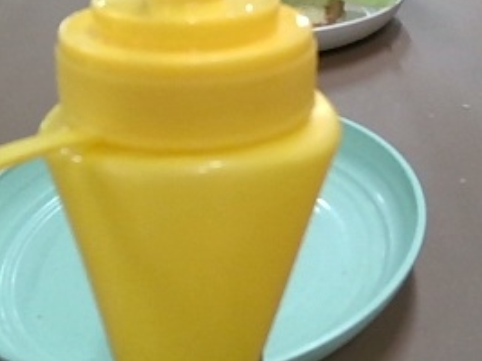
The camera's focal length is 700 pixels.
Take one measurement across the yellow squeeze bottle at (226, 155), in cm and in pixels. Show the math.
Actual size ≈ 4.0 cm
Endpoints: (66, 204), (337, 123)
Size in the image = √((337 − 66)² + (204 − 123)²) = 283 px
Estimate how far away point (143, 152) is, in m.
0.092
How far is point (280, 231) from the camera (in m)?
0.098
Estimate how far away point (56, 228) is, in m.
0.318
